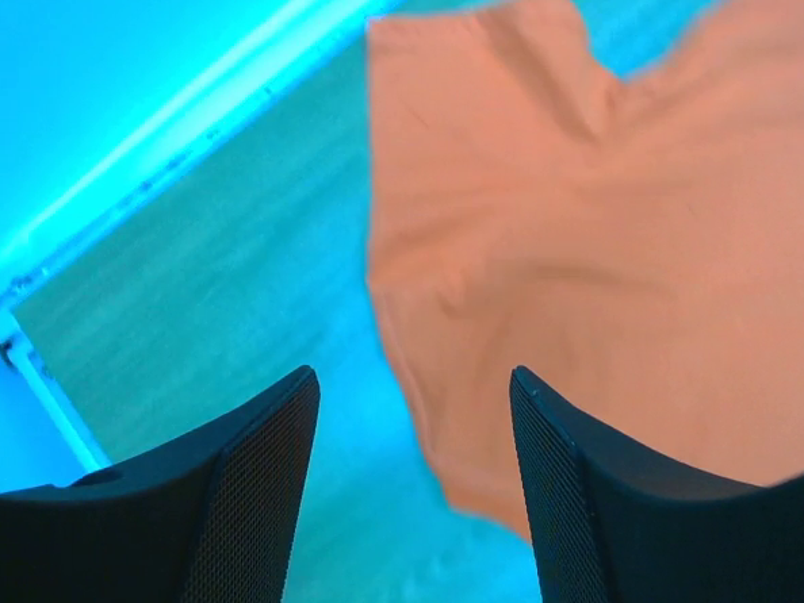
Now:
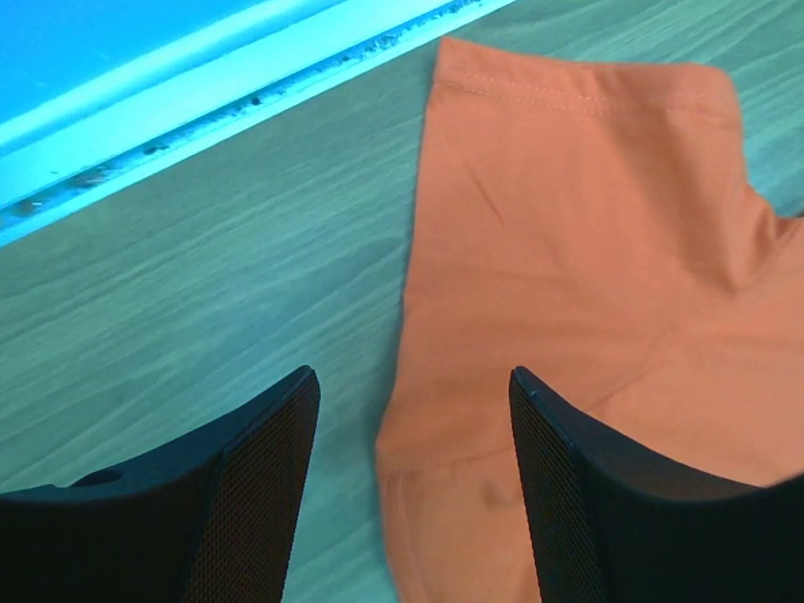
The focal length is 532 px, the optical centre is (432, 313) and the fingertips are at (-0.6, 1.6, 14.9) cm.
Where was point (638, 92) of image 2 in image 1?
[501, 20]
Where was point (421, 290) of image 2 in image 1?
[383, 183]
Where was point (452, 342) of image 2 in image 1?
[408, 211]
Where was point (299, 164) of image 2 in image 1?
[297, 122]
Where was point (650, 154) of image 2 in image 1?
[518, 59]
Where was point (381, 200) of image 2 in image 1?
[348, 133]
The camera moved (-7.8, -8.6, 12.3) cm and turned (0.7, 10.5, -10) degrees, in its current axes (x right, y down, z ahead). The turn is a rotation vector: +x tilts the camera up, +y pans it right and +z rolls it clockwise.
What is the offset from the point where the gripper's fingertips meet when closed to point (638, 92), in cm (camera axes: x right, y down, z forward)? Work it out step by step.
Match in image 1: (501, 20)
Lens distortion: small
Without the rotation = (501, 20) rotated by (-0.7, -10.5, 10) degrees = (452, 40)
Disparity in x = 452 - 638 = -186 px
Pixels from centre = 452 - 432 = 20 px
Depth = (focal length · move right - pixels from centre · move ahead) / disparity = (532 · (-7.8) - 20 · 12.3) / (-186) = (-4149.6 - 246) / (-186) = -4395.6 / (-186) = 23.6 cm
Right of the camera ≈ 9.3 cm
Down from the camera ≈ -10.0 cm
From the fingertips = (right, down, depth) - fingertips = (9.3, -10.0, 23.6) - (-0.6, 1.6, 14.9) = (9.9, -11.6, 8.7) cm
Between the fingers? no
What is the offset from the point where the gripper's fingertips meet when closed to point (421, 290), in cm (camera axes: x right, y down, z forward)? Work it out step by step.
Match in image 1: (383, 183)
Lens distortion: small
Without the rotation = (383, 183) rotated by (-0.7, -10.5, 10) degrees = (307, 171)
Disparity in y = 171 - 290 = -119 px
Pixels from centre = 171 - 313 = -142 px
Depth = (focal length · move down - pixels from centre · move ahead) / disparity = (532 · (-8.6) - (-142) · 12.3) / (-119) = (-4575.2 - (-1746.6)) / (-119) = -2828.6 / (-119) = 23.8 cm
Right of the camera = (x - centre x) · depth / focal length = (421 - 432) · 23.8 / 532 = -0.5 cm
Down from the camera = (y - centre y) · depth / focal length = (290 - 313) · 23.8 / 532 = -1.0 cm
From the fingertips = (right, down, depth) - fingertips = (-0.5, -1.0, 23.8) - (-0.6, 1.6, 14.9) = (0.1, -2.6, 8.9) cm
Between the fingers? no
